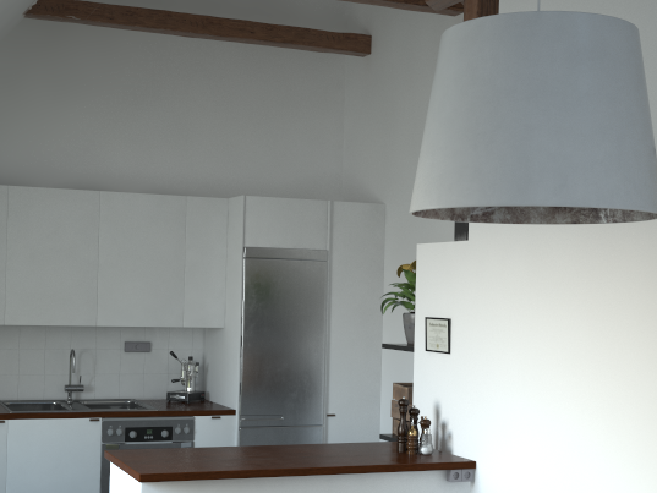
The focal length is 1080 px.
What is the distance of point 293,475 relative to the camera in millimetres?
4908

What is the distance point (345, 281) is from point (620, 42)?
4.83m

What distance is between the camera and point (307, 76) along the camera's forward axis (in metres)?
8.34

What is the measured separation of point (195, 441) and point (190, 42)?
291cm

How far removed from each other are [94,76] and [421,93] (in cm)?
231

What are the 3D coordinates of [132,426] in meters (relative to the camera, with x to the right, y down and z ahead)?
(-1.27, 1.17, 6.95)

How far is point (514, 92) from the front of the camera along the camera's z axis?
2.81 metres

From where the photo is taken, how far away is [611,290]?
4426 mm

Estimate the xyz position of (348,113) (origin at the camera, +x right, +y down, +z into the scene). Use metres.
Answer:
(0.15, -1.02, 8.41)

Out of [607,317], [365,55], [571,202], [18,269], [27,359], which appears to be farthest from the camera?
[365,55]

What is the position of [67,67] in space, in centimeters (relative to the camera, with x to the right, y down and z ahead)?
(-183, -125, 761)

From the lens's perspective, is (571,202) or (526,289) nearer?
(571,202)

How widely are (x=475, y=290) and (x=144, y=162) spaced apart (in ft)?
10.8

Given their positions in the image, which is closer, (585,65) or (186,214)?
(585,65)

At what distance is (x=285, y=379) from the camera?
737 cm

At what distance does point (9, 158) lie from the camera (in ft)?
24.4

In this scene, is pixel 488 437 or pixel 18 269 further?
pixel 18 269

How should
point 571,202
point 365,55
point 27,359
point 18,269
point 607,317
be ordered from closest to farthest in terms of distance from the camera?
1. point 571,202
2. point 607,317
3. point 18,269
4. point 27,359
5. point 365,55

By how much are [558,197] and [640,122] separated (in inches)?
13.6

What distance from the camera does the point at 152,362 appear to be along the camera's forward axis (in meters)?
7.79

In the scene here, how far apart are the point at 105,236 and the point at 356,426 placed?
219 cm

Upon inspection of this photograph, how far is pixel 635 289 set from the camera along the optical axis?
4293 mm

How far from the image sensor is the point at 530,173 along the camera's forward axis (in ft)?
9.05
